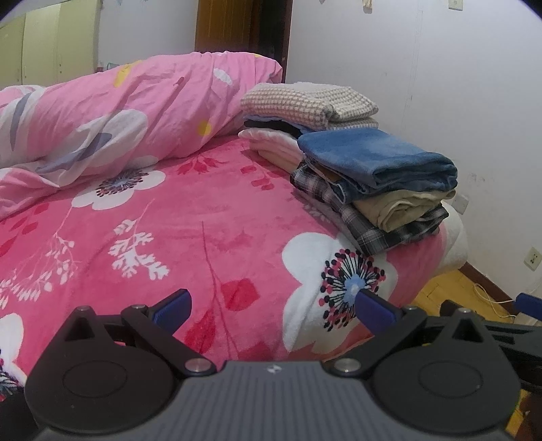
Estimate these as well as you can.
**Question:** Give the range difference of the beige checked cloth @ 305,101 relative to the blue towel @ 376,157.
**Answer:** 5 in, approximately.

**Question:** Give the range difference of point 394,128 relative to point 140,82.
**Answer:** 29 in, approximately.

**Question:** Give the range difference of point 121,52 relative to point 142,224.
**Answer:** 48 in, approximately.

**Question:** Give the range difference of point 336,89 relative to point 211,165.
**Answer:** -4 in, approximately.

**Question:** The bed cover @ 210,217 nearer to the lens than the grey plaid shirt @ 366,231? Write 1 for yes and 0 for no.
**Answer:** 0

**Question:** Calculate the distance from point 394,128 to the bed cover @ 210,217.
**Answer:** The distance is about 52 in.

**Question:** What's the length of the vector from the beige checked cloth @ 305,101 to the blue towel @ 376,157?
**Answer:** Straight line: 9 in.

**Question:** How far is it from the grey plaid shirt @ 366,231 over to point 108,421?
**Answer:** About 15 in, straight-line.

